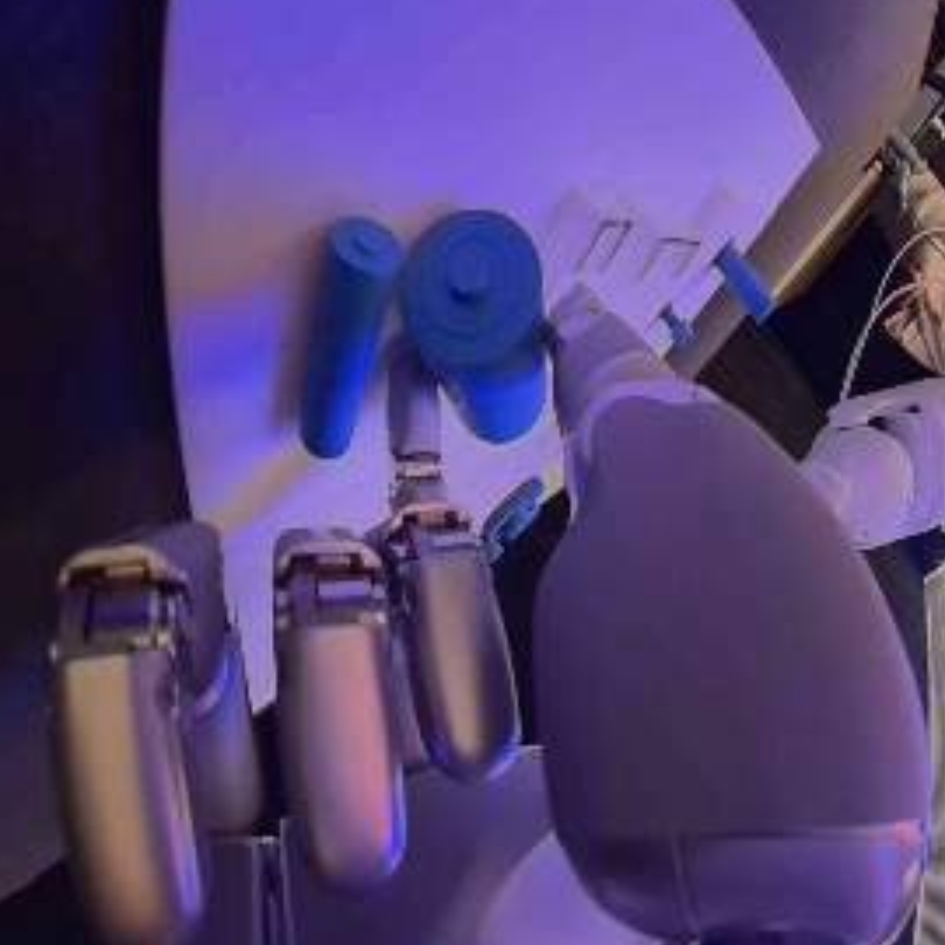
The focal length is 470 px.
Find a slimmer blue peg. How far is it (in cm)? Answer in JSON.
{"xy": [351, 327], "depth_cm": 8.7}
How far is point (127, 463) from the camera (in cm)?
8.7
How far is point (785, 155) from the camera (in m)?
0.231
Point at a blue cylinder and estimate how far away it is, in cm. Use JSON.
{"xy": [484, 320], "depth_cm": 10.8}
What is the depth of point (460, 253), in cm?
10.7
